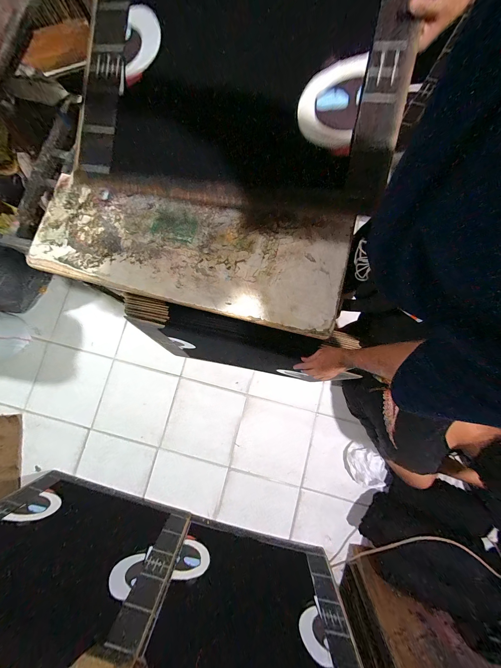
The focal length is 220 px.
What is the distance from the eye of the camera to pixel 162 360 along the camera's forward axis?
4.267ft

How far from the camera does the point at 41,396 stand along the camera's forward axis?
125.9 cm

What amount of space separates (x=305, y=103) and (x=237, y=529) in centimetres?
171.3

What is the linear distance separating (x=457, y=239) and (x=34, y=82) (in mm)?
1184

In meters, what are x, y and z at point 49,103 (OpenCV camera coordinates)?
(-0.594, -0.683, 0.661)

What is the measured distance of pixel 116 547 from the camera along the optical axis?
94.4 centimetres

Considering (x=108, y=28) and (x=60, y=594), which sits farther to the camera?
(x=60, y=594)

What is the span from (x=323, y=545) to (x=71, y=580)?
1.121 m

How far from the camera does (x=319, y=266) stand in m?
0.574

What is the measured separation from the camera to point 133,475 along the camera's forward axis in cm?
120.9

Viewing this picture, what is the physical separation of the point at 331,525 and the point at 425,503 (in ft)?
1.614

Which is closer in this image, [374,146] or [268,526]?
[374,146]

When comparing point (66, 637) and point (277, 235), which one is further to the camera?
point (66, 637)

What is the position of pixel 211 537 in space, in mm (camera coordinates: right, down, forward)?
(-200, 1027, 1129)

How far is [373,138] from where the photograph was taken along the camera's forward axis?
1.671 ft

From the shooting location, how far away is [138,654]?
0.645 metres

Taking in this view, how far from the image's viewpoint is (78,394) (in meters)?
1.279

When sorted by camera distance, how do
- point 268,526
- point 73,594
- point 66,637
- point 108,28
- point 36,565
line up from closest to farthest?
point 108,28 → point 66,637 → point 73,594 → point 36,565 → point 268,526

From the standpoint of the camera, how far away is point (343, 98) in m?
0.508

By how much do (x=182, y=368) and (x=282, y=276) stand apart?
922 mm

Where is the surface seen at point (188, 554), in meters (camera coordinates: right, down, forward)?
(-0.271, 0.969, 0.982)

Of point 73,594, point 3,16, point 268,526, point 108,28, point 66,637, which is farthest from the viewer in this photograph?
point 268,526

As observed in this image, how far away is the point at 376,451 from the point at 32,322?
2053mm
